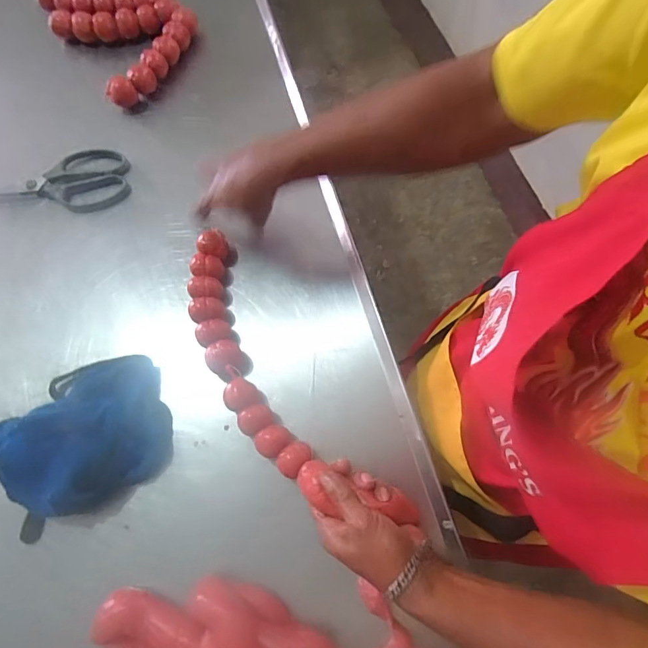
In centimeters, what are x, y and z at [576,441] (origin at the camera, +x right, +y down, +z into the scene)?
(14.7, 6.9, 24.4)

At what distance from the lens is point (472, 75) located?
1.148 ft

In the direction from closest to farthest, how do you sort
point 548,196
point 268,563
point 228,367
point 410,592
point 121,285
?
point 410,592 < point 268,563 < point 228,367 < point 121,285 < point 548,196

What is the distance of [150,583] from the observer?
426mm

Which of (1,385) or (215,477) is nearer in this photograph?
(215,477)

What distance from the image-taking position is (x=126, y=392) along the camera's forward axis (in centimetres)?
48.4

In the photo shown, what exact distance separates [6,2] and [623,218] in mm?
2122

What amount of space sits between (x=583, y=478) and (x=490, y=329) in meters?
0.120

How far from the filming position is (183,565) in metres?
0.432

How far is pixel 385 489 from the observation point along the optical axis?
40.5cm

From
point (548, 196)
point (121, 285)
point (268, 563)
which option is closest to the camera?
point (268, 563)

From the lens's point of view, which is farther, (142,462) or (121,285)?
(121,285)

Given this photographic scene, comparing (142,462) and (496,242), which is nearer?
(142,462)

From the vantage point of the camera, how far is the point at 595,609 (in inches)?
12.14

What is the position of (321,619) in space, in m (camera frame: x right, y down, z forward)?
(-0.002, 0.283, 0.403)

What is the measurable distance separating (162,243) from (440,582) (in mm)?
501

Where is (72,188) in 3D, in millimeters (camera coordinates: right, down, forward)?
(-331, -177, 603)

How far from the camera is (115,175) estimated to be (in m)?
0.602

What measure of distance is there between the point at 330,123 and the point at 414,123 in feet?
0.266

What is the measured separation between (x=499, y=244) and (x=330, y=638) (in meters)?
1.346

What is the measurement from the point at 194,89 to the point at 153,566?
26.16 inches

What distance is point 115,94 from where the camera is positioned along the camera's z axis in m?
0.639

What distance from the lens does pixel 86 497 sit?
16.98 inches
